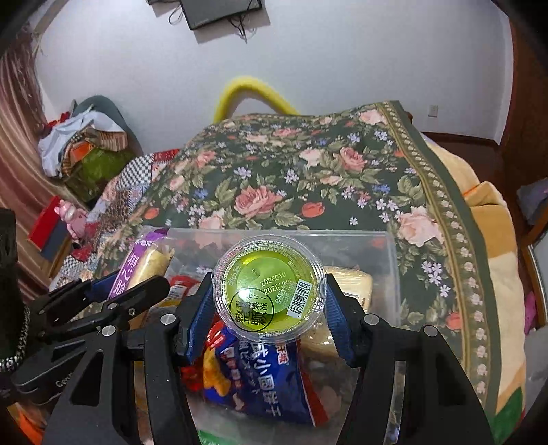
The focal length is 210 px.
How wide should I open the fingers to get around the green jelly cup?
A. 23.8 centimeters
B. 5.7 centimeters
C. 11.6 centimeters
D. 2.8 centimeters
B

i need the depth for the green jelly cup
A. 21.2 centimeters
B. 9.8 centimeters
B

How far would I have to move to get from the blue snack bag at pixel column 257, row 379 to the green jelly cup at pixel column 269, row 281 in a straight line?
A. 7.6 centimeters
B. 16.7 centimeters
A

